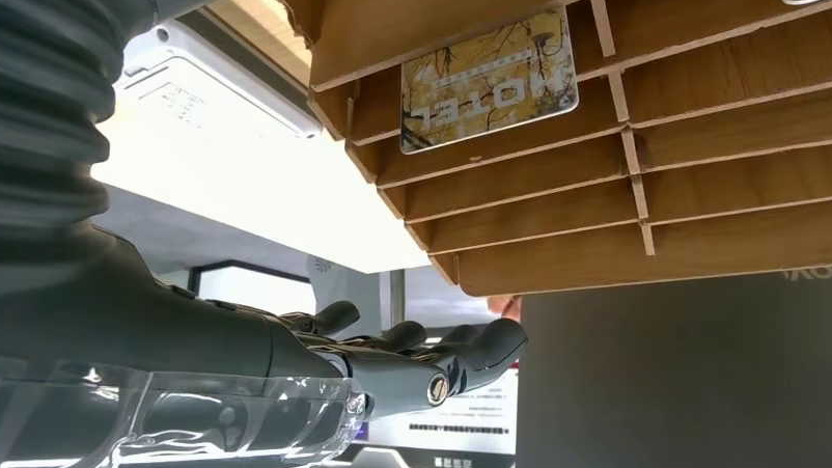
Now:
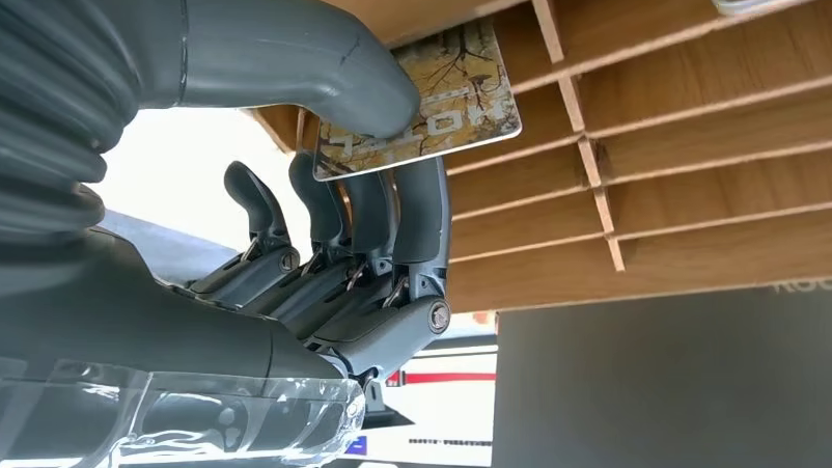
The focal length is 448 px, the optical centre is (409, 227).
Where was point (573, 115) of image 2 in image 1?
[619, 107]
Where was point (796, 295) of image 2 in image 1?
[816, 283]
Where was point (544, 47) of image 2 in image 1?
[598, 41]
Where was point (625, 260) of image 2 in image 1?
[655, 246]
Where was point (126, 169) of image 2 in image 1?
[161, 154]
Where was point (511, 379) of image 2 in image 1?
[536, 365]
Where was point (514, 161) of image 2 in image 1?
[560, 149]
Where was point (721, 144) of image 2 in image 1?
[757, 136]
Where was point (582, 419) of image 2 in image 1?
[606, 398]
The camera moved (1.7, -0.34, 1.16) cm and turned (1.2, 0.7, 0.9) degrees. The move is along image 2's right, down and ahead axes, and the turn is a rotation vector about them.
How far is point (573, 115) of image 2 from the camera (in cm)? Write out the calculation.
In image 1: (619, 107)
Lens distortion: small
Without the rotation = (619, 107) rotated by (-1.2, -0.7, -0.9) degrees = (609, 114)
Parallax in x = 609 - 573 = 36 px
Pixels from centre = 609 - 409 = 200 px
Depth = (focal length * move right - pixels from centre * move ahead) / parallax = (448 * 1.7 - 200 * 1.16) / 36 = (761.6 - 232) / 36 = 529.6 / 36 = 14.7 cm
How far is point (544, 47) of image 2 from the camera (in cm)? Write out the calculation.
In image 1: (598, 41)
Lens distortion: small
Without the rotation = (598, 41) rotated by (-1.2, -0.7, -0.9) degrees = (587, 50)
Parallax in x = 587 - 544 = 43 px
Pixels from centre = 587 - 409 = 178 px
Depth = (focal length * move right - pixels from centre * move ahead) / parallax = (448 * 1.7 - 178 * 1.16) / 43 = (761.6 - 206.48) / 43 = 555.12 / 43 = 12.9 cm
